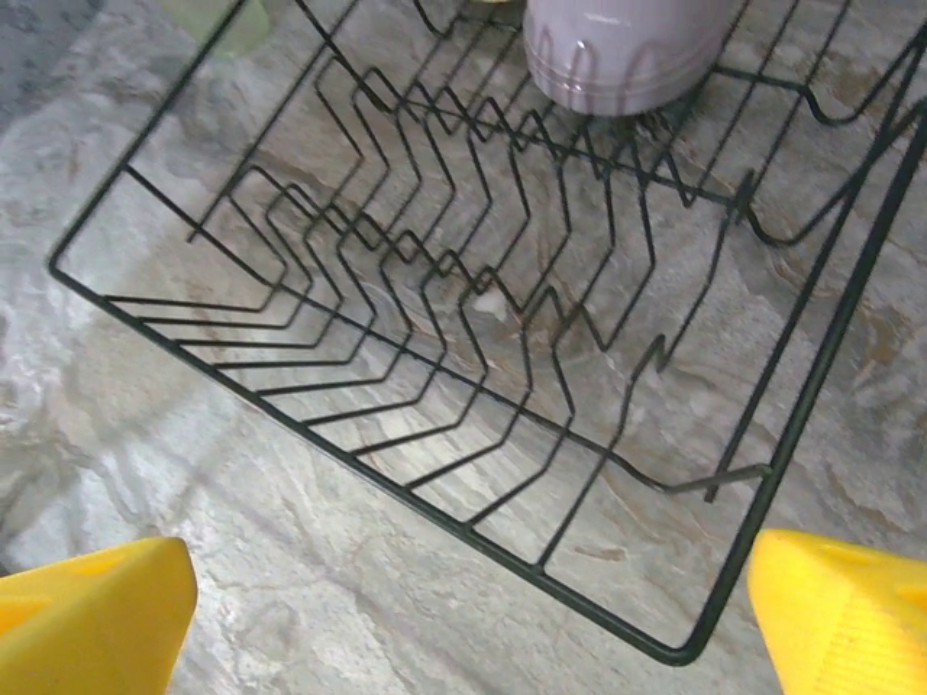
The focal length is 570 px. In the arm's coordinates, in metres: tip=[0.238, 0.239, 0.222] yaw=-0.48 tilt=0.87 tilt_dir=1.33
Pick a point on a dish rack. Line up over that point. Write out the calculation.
Dish rack: pixel (333, 271)
Where the gripper would land: (552, 572)
Error right in the image ~ -0.146 m
Error up in the image ~ 0.190 m
Image right, in the arm's axes = (cos(yaw), sin(yaw)) = (cos(-0.48), sin(-0.48)) = (0.887, -0.462)
Image up, in the arm's axes = (-sin(yaw), cos(yaw)) = (0.462, 0.887)
Move = error right * image right + error up * image up = -0.146 * (0.887, -0.462) + 0.190 * (0.462, 0.887) = (-0.042, 0.236) m
Goal = tip + move = (0.238, 0.239) + (-0.042, 0.236) = (0.196, 0.475) m
Length of the move = sqrt((-0.042)**2 + 0.236**2) = 0.240 m
Lined up to begin with (within 0.02 m)? 0.240 >= 0.02, so no
